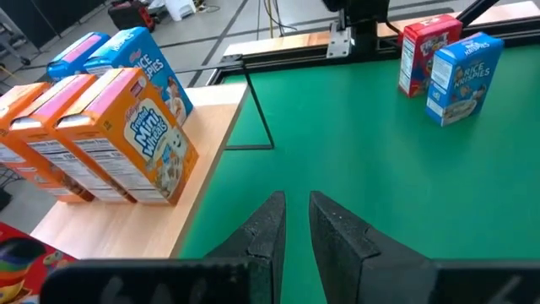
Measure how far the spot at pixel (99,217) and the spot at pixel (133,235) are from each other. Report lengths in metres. 0.060 m
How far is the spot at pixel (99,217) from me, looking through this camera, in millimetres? 301 mm
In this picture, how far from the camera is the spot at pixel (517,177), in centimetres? 36.1 cm
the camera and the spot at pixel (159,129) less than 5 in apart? No
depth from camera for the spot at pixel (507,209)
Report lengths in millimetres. 338 mm
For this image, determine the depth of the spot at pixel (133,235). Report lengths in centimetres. 27.3 cm
